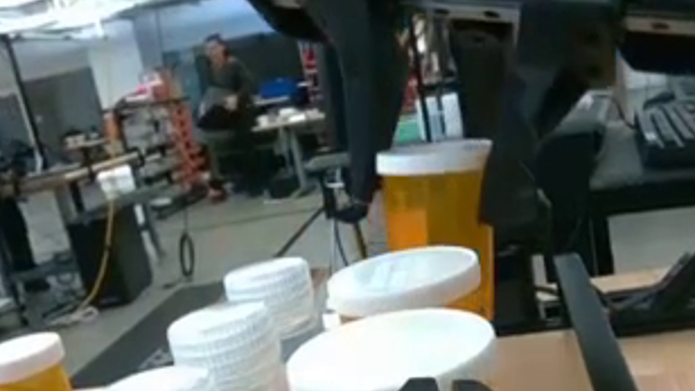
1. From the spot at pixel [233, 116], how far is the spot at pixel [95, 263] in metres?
1.55 m
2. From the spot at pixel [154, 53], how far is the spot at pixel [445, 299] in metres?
5.30 m
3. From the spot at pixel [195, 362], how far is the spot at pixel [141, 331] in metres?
3.59 m
